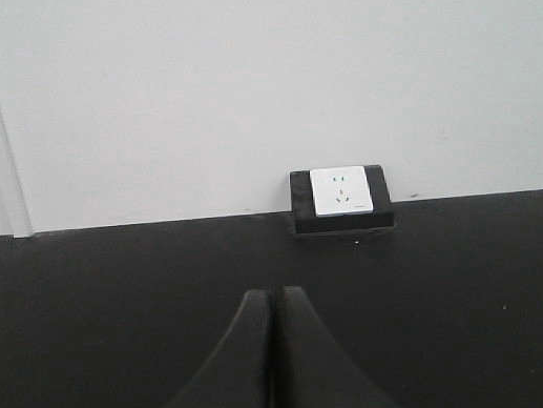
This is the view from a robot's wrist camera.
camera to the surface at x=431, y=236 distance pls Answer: 725 millimetres.
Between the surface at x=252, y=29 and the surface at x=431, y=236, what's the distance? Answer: 383 millimetres.
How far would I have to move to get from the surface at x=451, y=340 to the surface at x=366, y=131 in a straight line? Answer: 376 millimetres.
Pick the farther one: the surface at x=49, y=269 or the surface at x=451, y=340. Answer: The surface at x=49, y=269.
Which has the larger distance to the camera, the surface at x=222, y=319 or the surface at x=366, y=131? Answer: The surface at x=366, y=131.
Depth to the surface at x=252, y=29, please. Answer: 725 millimetres.
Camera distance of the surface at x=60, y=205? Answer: 823 millimetres.
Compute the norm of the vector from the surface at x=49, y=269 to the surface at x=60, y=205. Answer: 144 millimetres.
